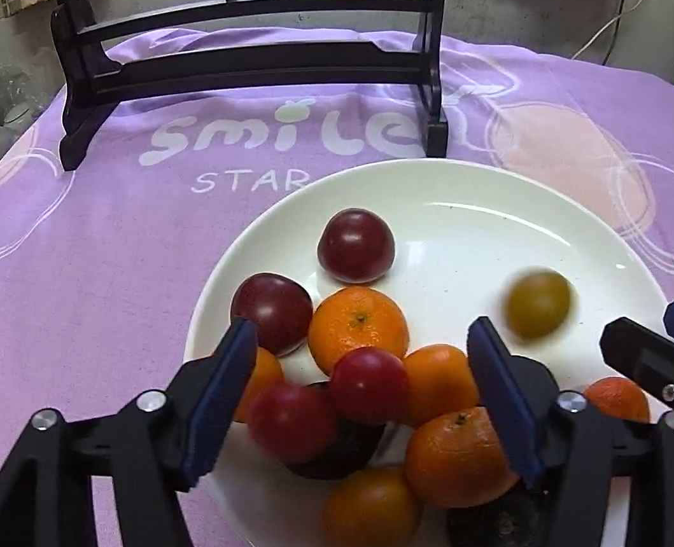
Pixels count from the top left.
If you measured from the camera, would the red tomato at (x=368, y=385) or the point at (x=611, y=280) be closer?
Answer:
the red tomato at (x=368, y=385)
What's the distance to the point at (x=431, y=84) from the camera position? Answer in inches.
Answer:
approx. 10.8 inches
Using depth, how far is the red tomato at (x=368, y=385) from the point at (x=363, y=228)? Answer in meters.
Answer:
approx. 0.090 meters
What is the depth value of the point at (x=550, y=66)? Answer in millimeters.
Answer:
approx. 362 millimeters
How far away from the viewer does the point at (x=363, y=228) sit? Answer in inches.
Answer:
approx. 7.7 inches
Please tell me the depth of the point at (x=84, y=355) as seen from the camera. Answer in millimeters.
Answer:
approx. 192 millimeters
